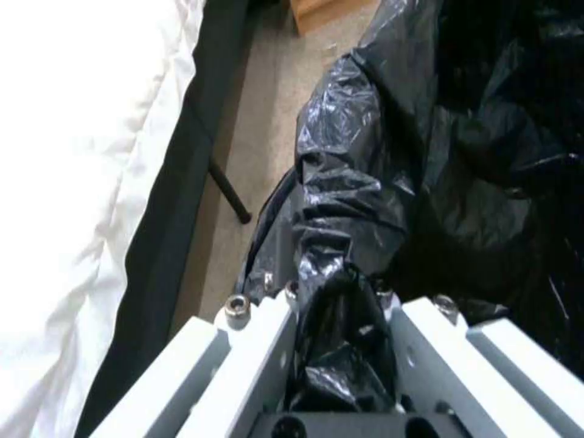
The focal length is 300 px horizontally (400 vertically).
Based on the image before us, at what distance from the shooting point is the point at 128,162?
0.335m

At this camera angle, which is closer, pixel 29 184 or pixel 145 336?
pixel 29 184

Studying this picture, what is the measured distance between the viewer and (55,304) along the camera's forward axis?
234 mm

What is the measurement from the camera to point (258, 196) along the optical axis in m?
0.784

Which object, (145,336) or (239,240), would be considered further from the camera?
(239,240)

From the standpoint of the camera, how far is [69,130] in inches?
10.78

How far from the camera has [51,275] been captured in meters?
0.233

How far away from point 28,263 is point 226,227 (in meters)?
0.555

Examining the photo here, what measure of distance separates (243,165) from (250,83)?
0.335 meters

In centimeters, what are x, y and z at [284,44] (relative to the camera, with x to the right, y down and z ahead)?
(-2.7, -49.3, 113.1)

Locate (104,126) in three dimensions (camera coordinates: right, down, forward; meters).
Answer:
(-0.196, -0.072, 0.310)

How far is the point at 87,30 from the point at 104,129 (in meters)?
0.077

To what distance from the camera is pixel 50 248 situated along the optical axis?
23.6 centimetres

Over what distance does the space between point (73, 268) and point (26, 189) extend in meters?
0.058

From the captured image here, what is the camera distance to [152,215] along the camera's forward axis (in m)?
0.423

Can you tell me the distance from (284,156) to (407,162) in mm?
696

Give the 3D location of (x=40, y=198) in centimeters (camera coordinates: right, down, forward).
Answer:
(-20.2, -1.2, 23.7)

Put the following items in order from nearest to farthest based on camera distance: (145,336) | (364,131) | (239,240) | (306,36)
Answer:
(364,131), (145,336), (239,240), (306,36)

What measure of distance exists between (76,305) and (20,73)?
15.2 cm

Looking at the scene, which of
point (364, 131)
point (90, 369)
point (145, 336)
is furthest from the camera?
point (145, 336)

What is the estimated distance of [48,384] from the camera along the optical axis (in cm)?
22.8

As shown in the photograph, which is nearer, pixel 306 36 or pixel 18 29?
pixel 18 29

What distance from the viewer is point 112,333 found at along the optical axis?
0.287m
